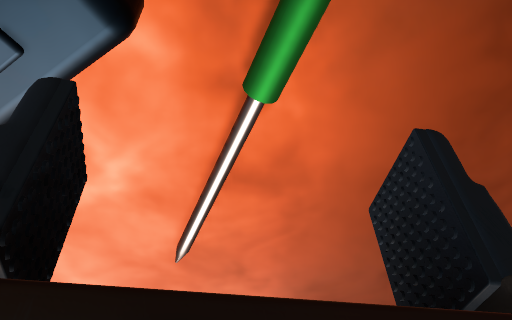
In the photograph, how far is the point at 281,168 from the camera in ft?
0.881

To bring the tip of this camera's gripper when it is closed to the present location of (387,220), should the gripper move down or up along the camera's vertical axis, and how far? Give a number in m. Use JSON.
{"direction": "down", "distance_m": 0.021}

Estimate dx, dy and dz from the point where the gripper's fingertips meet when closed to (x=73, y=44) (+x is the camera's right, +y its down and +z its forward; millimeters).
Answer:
(-64, -41, 27)

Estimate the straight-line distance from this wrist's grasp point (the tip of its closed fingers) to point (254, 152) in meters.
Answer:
0.127

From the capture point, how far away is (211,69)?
0.219m

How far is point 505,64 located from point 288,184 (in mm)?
139

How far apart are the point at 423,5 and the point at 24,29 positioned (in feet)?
0.558

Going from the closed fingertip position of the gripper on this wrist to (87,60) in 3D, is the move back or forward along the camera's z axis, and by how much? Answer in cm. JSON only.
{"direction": "forward", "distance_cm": 3.5}

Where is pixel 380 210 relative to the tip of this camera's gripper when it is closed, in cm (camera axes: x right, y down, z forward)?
(4.5, 1.8, 0.9)

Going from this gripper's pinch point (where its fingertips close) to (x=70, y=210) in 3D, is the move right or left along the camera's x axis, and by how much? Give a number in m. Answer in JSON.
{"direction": "left", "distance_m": 0.048}

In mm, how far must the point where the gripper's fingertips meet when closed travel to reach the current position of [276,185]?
150

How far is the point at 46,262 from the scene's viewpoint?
0.104m

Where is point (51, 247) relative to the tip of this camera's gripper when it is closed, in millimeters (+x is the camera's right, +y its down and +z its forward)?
(-47, 23, -26)

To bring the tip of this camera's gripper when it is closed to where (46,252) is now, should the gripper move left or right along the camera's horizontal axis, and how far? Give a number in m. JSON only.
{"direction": "left", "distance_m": 0.046}

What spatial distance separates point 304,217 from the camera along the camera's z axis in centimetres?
30.2

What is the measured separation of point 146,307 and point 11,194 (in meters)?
0.039

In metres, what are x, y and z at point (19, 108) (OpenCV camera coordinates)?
(-0.055, -0.012, 0.099)

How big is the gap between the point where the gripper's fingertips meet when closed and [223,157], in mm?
114

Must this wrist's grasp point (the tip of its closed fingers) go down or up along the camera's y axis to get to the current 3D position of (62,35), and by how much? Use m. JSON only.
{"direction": "up", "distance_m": 0.044}

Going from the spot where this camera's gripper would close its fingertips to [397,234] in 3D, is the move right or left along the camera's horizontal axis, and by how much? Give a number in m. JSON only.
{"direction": "right", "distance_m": 0.046}
